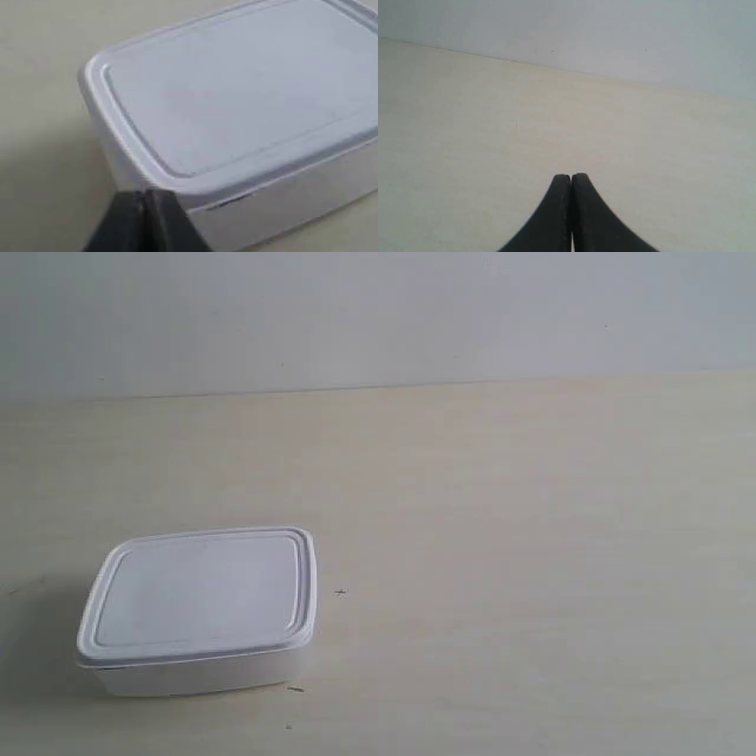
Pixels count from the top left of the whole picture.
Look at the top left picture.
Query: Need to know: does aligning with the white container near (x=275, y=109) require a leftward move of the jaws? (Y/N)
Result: N
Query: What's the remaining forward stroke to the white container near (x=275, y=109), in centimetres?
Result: roughly 16.5 centimeters
